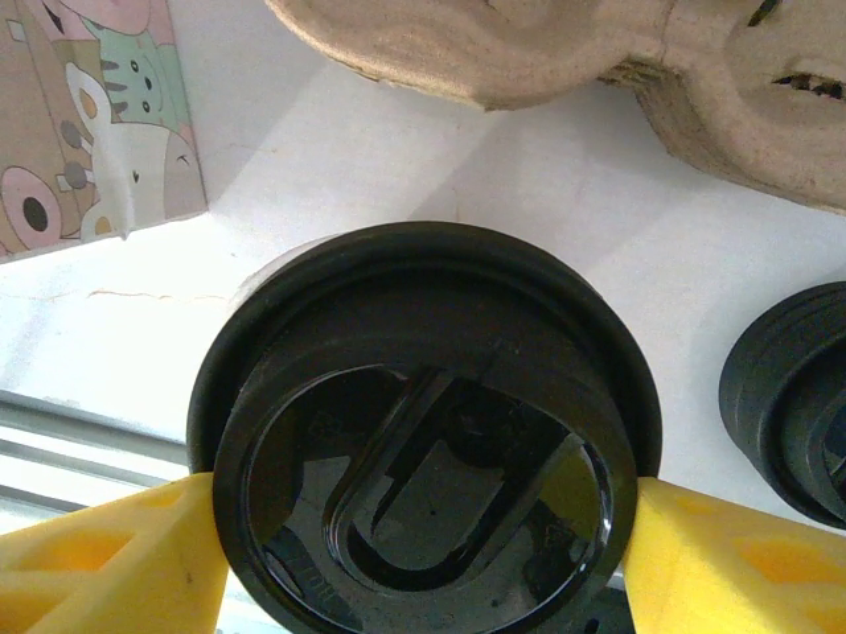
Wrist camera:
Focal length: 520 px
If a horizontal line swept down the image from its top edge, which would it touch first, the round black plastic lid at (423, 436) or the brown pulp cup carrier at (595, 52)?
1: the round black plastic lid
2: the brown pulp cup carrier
2: the brown pulp cup carrier

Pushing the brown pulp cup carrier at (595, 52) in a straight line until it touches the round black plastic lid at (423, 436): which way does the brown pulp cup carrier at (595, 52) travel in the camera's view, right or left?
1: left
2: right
1: left

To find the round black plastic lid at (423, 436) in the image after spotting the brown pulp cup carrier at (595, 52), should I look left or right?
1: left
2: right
1: left

